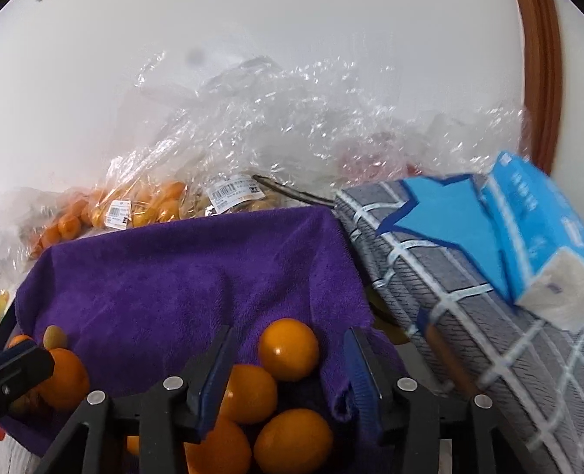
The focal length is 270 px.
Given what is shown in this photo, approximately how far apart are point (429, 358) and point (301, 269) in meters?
0.108

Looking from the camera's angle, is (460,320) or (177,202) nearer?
(460,320)

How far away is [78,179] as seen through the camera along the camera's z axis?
365 millimetres

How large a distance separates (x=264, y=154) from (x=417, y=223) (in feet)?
0.617

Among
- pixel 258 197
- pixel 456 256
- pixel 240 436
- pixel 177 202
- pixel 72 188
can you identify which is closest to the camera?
pixel 240 436

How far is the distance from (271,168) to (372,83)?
190 mm

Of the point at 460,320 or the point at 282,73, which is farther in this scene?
the point at 282,73

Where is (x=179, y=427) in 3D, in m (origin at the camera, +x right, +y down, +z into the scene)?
(-0.032, 0.053, 0.057)

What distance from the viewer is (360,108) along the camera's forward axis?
30.3 centimetres

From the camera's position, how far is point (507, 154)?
0.620 ft

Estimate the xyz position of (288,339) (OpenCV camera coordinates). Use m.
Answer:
(-0.002, 0.051, 0.126)

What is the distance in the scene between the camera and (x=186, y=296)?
7.67 inches

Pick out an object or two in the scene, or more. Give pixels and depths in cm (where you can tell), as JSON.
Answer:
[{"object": "grey checked cushion", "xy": [481, 316], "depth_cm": 10.6}, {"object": "blue tissue pack", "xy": [546, 238]}, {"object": "small orange", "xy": [288, 350], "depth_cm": 12.2}]

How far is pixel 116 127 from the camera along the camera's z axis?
0.329 metres

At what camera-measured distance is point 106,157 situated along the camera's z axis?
34.8cm

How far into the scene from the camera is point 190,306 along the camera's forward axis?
0.608 ft

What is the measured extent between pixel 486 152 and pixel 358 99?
0.657 ft

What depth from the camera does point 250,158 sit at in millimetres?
292
